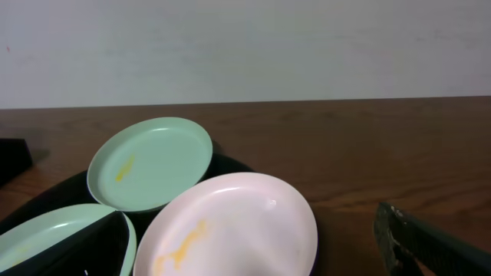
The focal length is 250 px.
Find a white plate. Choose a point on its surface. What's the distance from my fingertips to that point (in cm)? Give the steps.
Where the fingertips would meet: at (242, 228), depth ≈ 9.5 cm
White plate: at (234, 229), depth ≈ 27.3 cm
Forward = object depth - fingertip depth = 27.3 - 9.5 = 17.8 cm
Right of the fingertips ≈ -1.0 cm
Down from the fingertips ≈ 6.7 cm
Total distance = √(forward² + right² + down²) = √(17.8² + (-1.0)² + 6.7²) = 19.0 cm
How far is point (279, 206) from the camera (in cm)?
27.8
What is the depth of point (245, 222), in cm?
27.7
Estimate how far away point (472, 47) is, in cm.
49.1
